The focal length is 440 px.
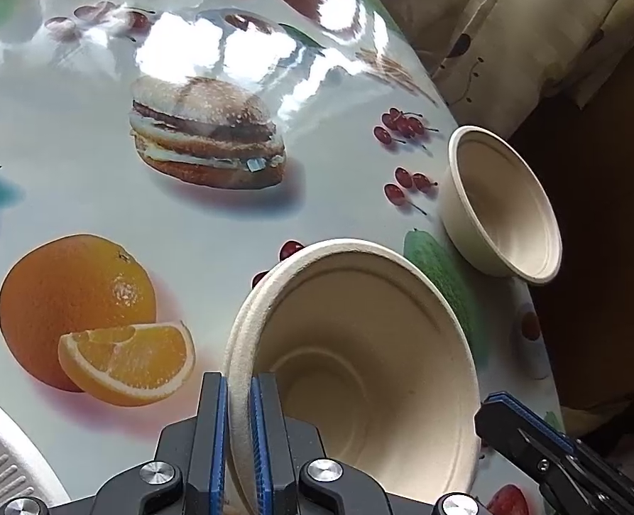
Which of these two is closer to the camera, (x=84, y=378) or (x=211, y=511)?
(x=211, y=511)

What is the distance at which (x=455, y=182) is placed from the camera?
10.87 inches

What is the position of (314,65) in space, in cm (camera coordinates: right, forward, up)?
(0.3, 32.6, 15.3)

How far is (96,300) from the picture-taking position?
155mm

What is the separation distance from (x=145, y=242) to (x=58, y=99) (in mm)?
90

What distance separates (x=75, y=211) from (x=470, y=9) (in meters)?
0.626

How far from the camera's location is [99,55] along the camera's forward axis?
205mm

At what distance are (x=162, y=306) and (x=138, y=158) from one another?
2.98 inches

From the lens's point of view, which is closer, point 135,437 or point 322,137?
point 135,437

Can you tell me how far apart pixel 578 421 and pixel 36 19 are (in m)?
1.158

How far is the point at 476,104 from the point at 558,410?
0.413 m

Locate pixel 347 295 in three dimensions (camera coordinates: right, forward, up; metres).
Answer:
(0.013, 0.182, -0.016)

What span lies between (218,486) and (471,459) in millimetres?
136

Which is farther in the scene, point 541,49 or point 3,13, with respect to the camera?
point 541,49

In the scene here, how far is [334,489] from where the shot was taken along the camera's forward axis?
0.242 feet

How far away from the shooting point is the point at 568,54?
0.488 meters

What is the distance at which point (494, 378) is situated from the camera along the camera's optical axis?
0.965ft

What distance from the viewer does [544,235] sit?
33.1 cm

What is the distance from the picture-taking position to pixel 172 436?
0.087m

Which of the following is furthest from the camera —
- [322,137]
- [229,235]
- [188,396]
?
[322,137]

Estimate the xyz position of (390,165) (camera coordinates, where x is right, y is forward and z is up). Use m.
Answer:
(0.057, 0.323, 0.069)

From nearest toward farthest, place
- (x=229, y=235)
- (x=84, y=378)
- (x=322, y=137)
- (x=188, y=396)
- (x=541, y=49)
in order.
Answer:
(x=84, y=378) → (x=188, y=396) → (x=229, y=235) → (x=322, y=137) → (x=541, y=49)

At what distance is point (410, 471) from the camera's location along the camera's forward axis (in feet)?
0.581
